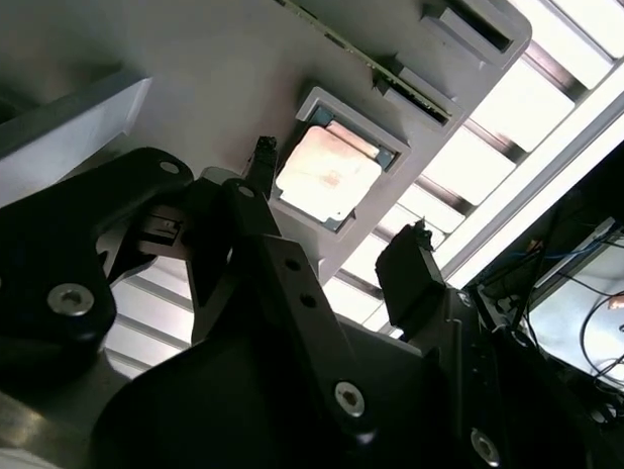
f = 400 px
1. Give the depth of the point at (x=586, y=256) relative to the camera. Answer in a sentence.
The image puts the point at (x=586, y=256) at a depth of 1.120m.
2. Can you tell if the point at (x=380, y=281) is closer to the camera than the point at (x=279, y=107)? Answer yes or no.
Yes.
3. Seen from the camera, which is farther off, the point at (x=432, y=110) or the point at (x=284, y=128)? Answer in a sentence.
In this photo, of the point at (x=432, y=110) and the point at (x=284, y=128), the more distant one is the point at (x=284, y=128).
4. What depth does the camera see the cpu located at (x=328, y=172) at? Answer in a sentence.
The z-distance from the camera to the cpu located at (x=328, y=172) is 0.199m.
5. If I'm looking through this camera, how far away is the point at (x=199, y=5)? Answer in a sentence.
The point at (x=199, y=5) has a depth from the camera of 0.173m.
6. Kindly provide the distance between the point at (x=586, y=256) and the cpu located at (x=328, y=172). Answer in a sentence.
The distance of the point at (x=586, y=256) from the cpu located at (x=328, y=172) is about 1.196m.
